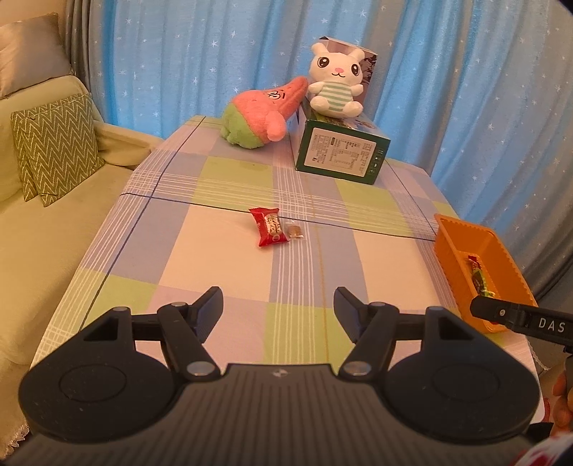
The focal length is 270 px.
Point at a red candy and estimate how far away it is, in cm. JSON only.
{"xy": [271, 232], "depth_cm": 40.2}
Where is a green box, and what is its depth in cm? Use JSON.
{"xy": [349, 148], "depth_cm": 57.0}
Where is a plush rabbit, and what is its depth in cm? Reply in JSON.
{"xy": [337, 73], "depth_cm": 50.4}
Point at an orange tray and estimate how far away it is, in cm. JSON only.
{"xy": [458, 238], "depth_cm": 49.3}
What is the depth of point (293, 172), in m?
0.59
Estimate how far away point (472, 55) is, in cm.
57.2
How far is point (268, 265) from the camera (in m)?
0.38
